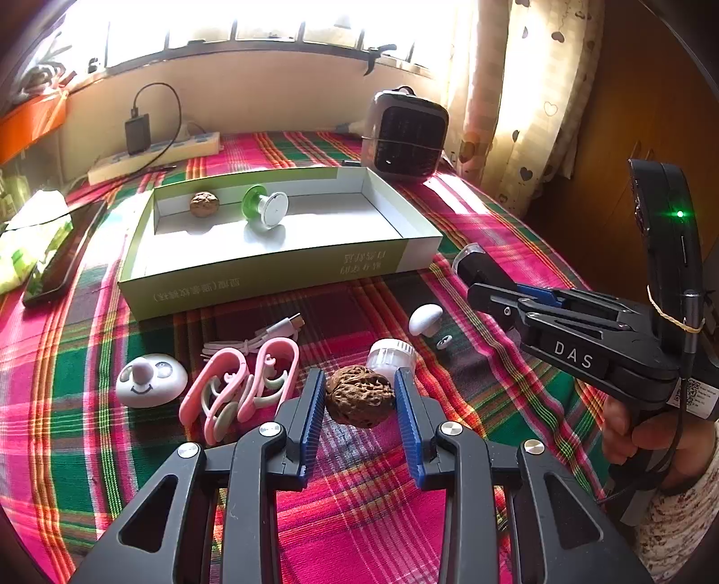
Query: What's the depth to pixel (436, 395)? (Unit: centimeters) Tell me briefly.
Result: It's roughly 15.8 centimetres from the lens.
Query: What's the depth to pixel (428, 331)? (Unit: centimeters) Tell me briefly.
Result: It's roughly 17.6 centimetres from the lens.
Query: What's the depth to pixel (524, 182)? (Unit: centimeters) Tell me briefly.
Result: It's roughly 76.3 centimetres from the lens.
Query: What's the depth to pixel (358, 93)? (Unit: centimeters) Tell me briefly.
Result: It's roughly 49.9 centimetres from the lens.
